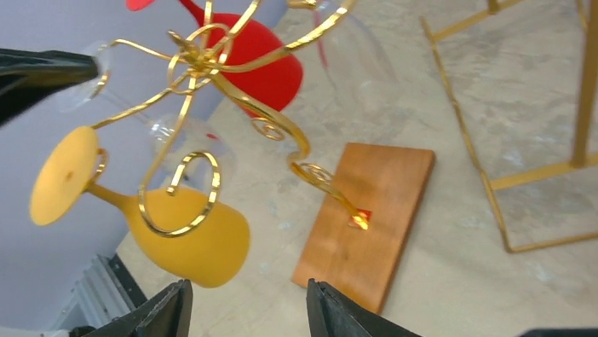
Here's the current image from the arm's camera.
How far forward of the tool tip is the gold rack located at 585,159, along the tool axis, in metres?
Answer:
0.172 metres.
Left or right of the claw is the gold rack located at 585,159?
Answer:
Right.
